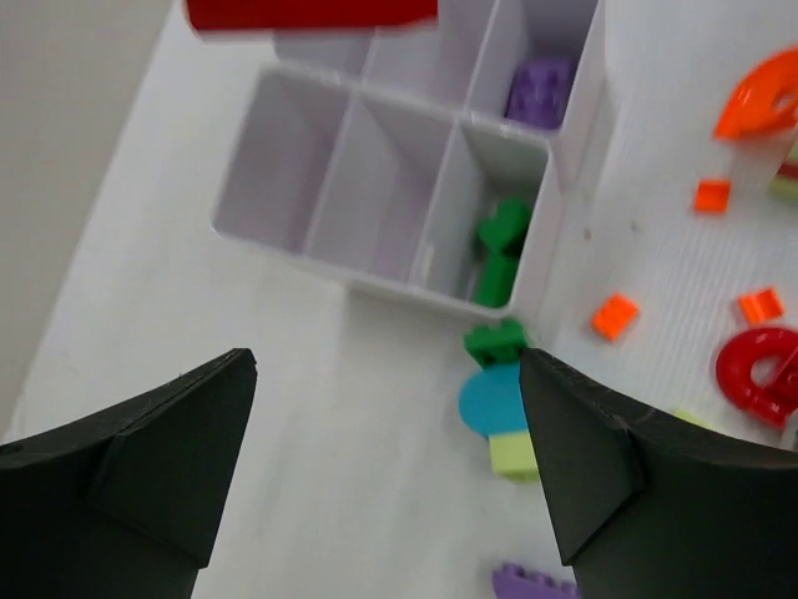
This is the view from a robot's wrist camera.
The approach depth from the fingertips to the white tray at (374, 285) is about 9 centimeters.
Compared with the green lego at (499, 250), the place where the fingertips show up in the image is lower.
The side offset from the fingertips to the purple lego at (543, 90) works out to 9 centimeters right.
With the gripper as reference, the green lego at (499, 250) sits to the right.
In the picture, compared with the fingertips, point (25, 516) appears lower.
